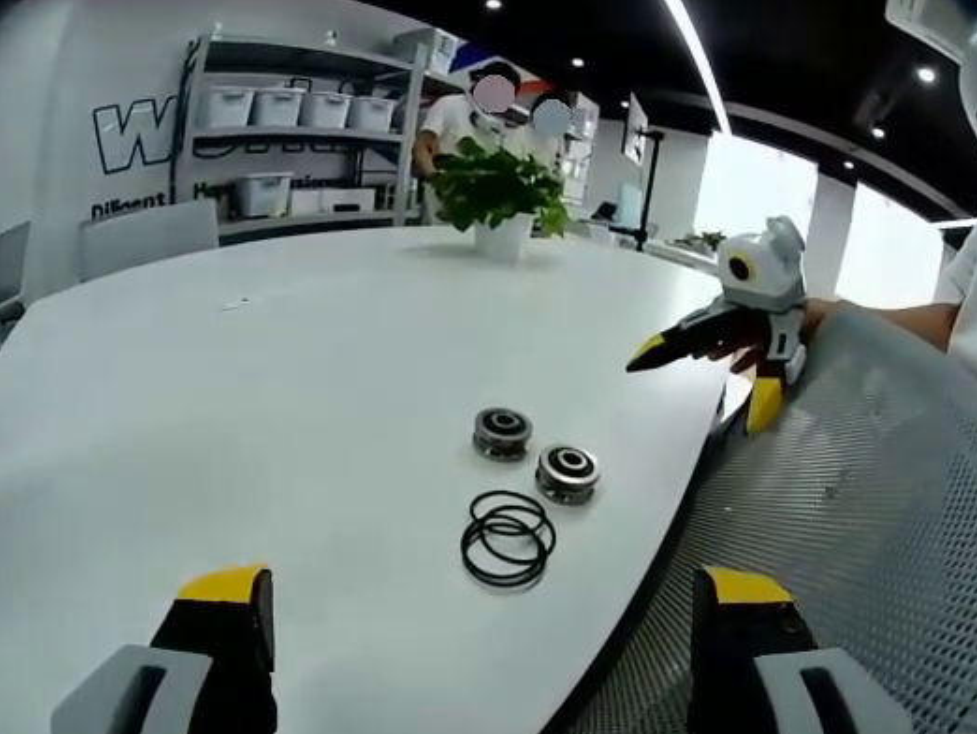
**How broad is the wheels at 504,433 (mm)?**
Maybe 39mm.

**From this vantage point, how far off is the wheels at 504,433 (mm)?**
Maybe 273mm.

